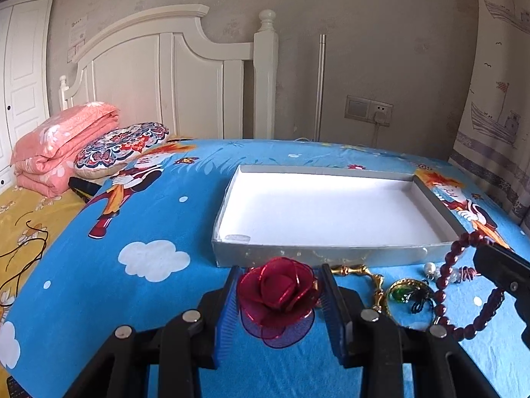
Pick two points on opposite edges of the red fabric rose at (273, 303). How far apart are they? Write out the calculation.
Physical span ≈ 3.6 cm
Endpoints: (241, 312), (318, 292)
Apparent span = √((318 - 241)² + (312 - 292)²) = 80 px
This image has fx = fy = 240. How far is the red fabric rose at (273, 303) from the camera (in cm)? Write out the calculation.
Depth = focal length × physical span / apparent span = 240 × 3.6 / 80 = 10.8 cm
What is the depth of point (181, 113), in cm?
87.8
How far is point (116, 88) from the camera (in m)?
0.855
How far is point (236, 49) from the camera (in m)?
0.692
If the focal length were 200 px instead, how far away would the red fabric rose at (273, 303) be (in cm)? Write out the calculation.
Depth = focal length × physical span / apparent span = 200 × 3.6 / 80 = 9.0 cm
